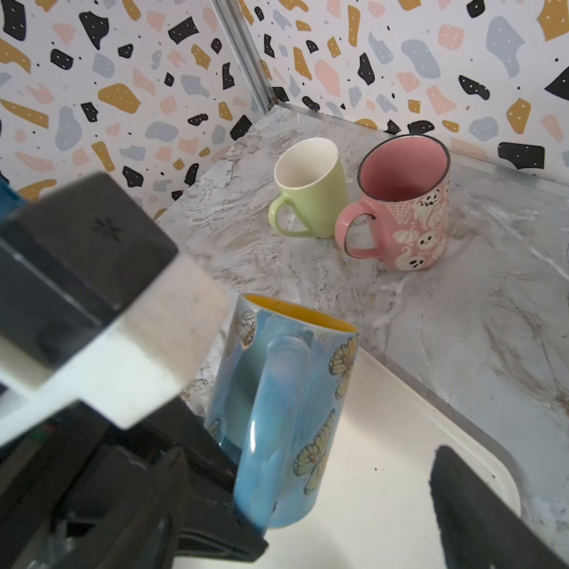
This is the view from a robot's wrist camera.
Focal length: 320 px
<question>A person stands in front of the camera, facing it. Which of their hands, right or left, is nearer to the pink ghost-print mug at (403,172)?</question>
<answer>Left</answer>
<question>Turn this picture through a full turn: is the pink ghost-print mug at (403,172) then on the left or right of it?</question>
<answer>Right</answer>
